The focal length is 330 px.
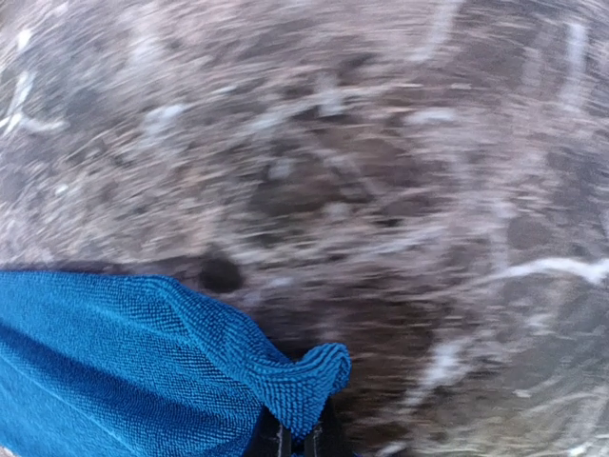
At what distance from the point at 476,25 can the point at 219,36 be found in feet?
0.29

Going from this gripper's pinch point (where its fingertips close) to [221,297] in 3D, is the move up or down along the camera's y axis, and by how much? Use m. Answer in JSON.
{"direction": "up", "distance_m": 0.030}

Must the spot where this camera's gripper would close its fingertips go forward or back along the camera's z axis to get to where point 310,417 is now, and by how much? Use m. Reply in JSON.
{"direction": "back", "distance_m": 0.024}

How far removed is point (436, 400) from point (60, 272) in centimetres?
15.3

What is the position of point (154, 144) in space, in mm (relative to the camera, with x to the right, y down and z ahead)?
(-48, -29, 102)

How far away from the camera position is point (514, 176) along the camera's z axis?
0.08m

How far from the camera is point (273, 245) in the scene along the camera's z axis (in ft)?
0.32

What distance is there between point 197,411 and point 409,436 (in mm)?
76

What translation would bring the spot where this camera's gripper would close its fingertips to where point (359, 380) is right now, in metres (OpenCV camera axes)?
(0.020, -0.004, 0.002)

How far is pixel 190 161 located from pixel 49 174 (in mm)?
73

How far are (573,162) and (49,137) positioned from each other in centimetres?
20.3

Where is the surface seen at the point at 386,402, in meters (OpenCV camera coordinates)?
(0.030, 0.057, 0.095)

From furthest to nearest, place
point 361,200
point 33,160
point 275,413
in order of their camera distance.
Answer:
point 33,160 > point 361,200 > point 275,413

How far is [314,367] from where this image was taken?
8.2 centimetres

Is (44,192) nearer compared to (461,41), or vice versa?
(461,41)

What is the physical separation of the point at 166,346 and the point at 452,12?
148 millimetres

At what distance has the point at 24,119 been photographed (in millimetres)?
113

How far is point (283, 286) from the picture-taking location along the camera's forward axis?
9.8 centimetres

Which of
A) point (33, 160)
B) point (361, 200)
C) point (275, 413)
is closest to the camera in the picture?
point (275, 413)

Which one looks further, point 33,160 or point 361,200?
point 33,160

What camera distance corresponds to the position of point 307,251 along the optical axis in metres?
0.10

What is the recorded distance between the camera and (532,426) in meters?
0.09

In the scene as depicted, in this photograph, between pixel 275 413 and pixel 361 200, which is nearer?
pixel 275 413

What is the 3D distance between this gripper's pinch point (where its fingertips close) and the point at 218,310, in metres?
0.04

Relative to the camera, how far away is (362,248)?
0.307 feet

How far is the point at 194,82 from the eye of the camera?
0.10m

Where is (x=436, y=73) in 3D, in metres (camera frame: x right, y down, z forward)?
(0.043, -0.048, 0.087)
